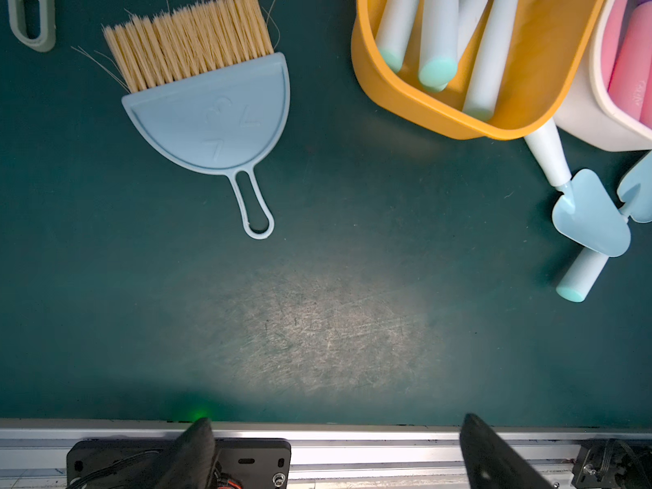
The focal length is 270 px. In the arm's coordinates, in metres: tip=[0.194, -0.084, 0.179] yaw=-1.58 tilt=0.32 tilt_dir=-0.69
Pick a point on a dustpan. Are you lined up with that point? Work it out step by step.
Dustpan: at (212, 122)
Where the gripper would land: (301, 273)
Offset right in the image ≈ -0.065 m
Offset up in the image ≈ 0.119 m
Image right, in the arm's axes = (cos(yaw), sin(yaw)) = (cos(-1.58), sin(-1.58)) = (-0.009, -1.000)
Image up, in the arm's axes = (-sin(yaw), cos(yaw)) = (1.000, -0.009)
Move = offset right · image right + offset up · image up = -0.065 · (-0.009, -1.000) + 0.119 · (1.000, -0.009) = (0.120, 0.064) m
Target = tip + move = (0.194, -0.084) + (0.120, 0.064) = (0.314, -0.020) m
Distance to move = √(0.120² + 0.064²) = 0.136 m
Lined up (within 0.02 m)? 0.136 ≥ 0.02, so no
